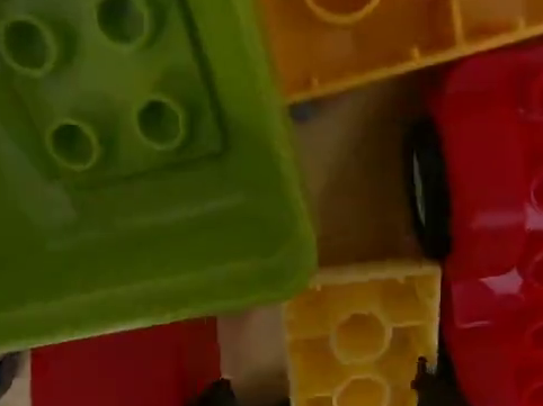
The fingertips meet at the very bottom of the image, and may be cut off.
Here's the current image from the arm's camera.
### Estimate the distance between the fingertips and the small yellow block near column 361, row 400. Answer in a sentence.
The separation between the fingertips and the small yellow block near column 361, row 400 measures 0.8 centimetres.

